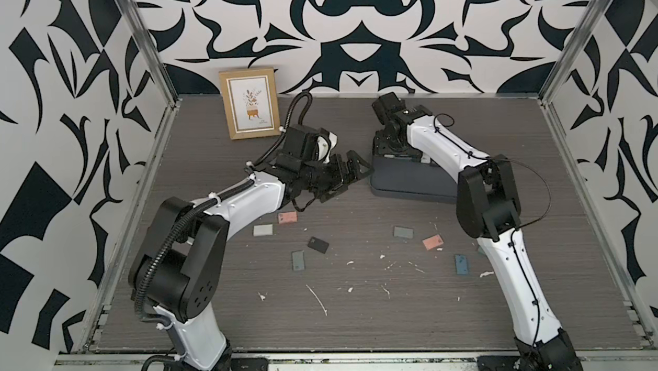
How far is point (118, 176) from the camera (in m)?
0.99
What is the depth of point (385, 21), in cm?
107.8
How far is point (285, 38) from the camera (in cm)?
111.4
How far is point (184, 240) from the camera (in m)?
0.53
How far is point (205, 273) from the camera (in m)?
0.48
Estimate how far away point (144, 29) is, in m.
1.07
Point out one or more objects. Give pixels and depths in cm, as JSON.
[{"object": "pink eraser", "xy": [429, 243], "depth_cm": 92.7}, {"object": "black eraser", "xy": [318, 244], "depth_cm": 93.0}, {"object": "grey eraser", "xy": [297, 257], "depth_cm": 90.1}, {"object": "wooden picture frame", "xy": [252, 104], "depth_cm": 108.1}, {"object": "blue eraser", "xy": [461, 260], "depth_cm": 89.5}]
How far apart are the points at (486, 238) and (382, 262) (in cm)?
29.9
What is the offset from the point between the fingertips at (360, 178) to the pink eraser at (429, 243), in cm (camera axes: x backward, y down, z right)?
-2.9, 15.4, 16.3
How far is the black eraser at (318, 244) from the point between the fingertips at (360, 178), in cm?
18.8
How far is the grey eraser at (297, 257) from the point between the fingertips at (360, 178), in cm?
22.8
